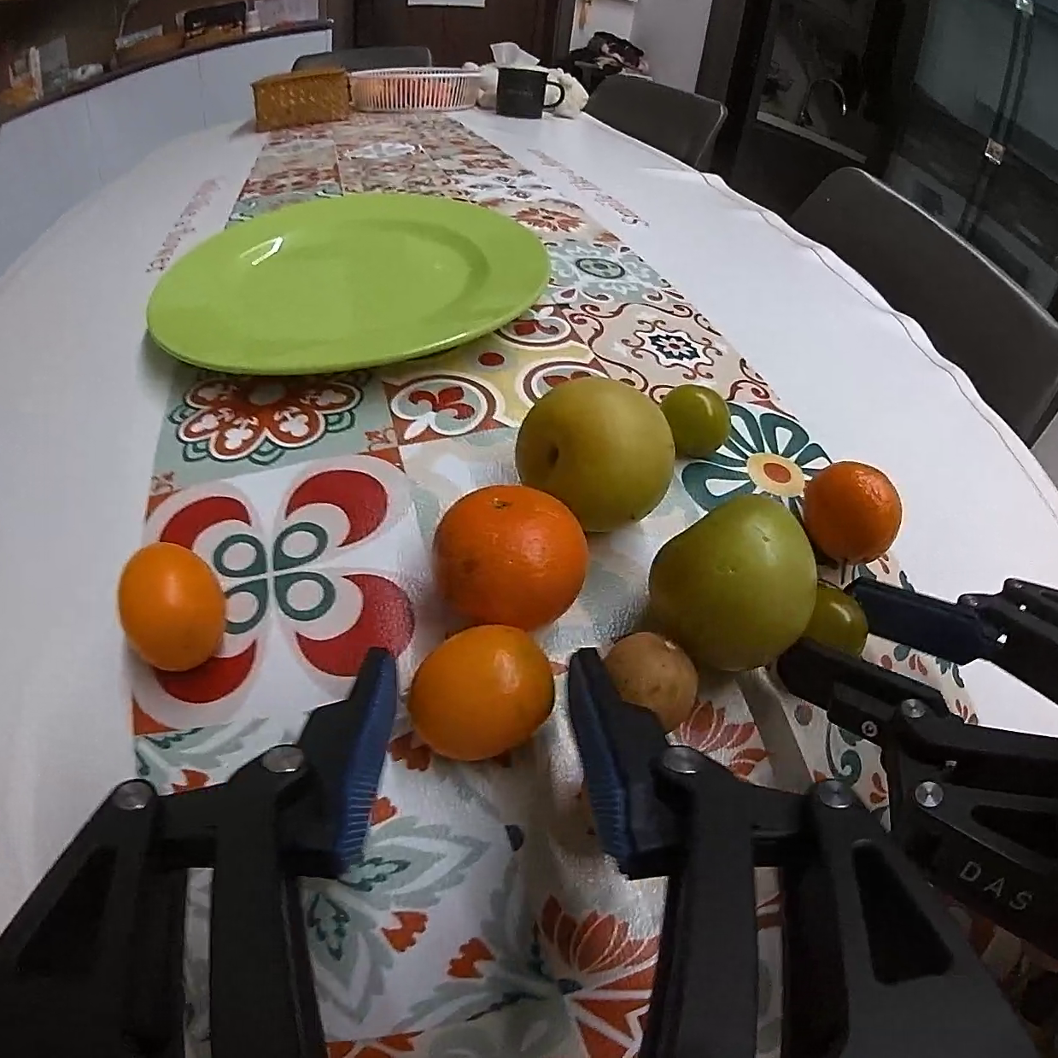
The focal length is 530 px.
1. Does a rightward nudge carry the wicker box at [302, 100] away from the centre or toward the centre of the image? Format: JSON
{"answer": "toward the centre"}
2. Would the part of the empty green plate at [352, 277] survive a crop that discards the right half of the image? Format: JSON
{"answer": "yes"}
